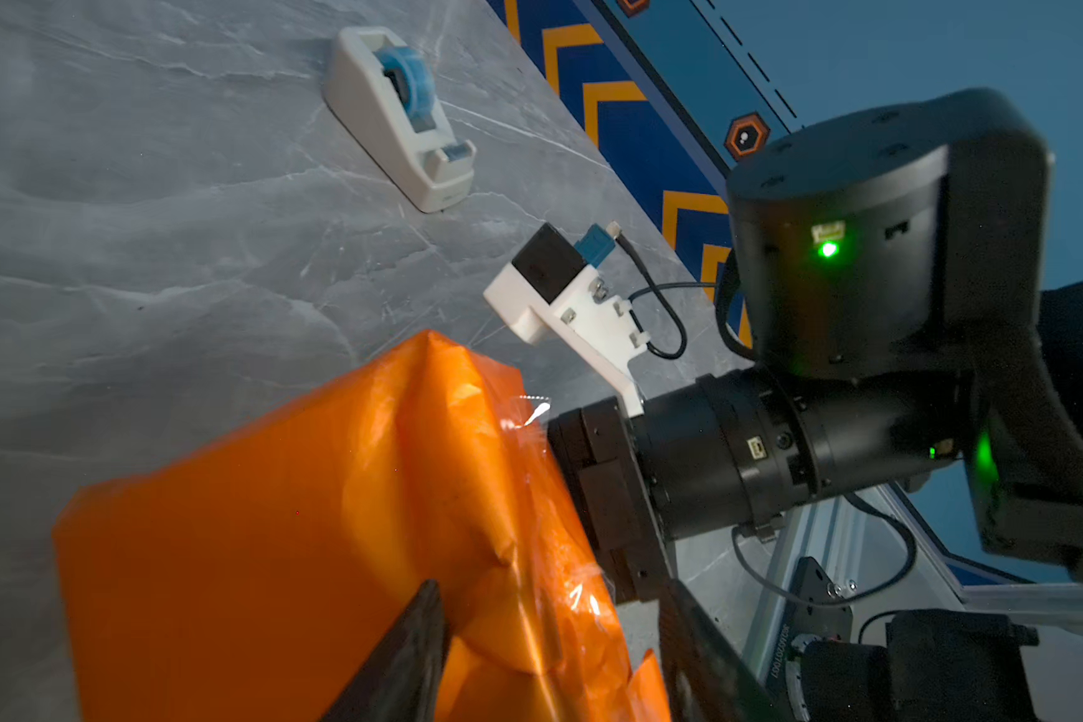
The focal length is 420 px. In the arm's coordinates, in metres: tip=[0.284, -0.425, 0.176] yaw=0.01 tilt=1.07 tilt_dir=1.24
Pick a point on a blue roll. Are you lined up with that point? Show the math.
Blue roll: pixel (405, 68)
Going straight down, the gripper lands at: (545, 609)
Offset right in the image ≈ -0.058 m
Offset up in the image ≈ 0.309 m
Image right, in the arm's axes = (cos(yaw), sin(yaw)) = (cos(0.01), sin(0.01)) = (1.000, 0.010)
Image up, in the arm's axes = (-sin(yaw), cos(yaw)) = (-0.010, 1.000)
Move = offset right × image right + offset up × image up = -0.058 × (1.000, 0.010) + 0.309 × (-0.010, 1.000) = (-0.061, 0.308) m
Target = tip + move = (0.284, -0.425) + (-0.061, 0.308) = (0.223, -0.117) m
Length of the move = √((-0.061)² + 0.308²) = 0.314 m
Lined up (within 0.02 m)? 0.314 ≥ 0.02, so no
